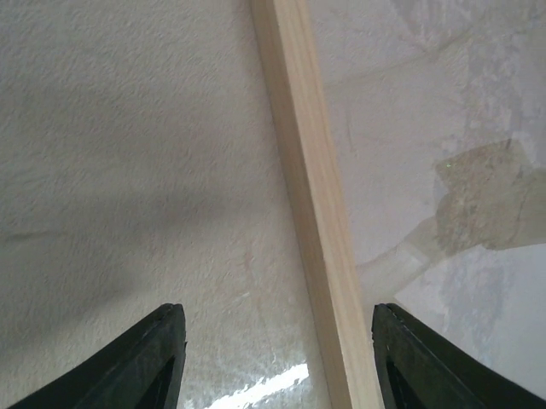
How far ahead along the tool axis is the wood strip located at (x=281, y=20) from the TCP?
~7.6 centimeters
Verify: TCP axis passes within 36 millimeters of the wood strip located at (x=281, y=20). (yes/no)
No
